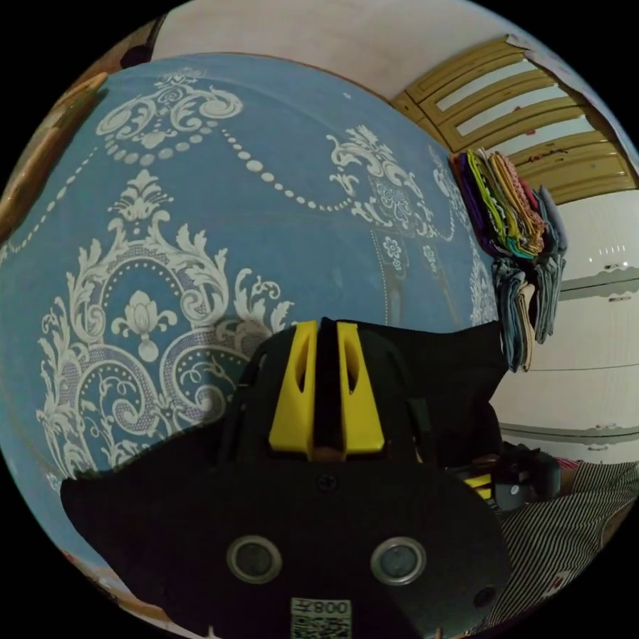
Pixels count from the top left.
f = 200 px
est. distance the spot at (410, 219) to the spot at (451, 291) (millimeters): 246
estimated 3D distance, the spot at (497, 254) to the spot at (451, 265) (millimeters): 621
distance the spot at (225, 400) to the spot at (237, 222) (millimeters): 247
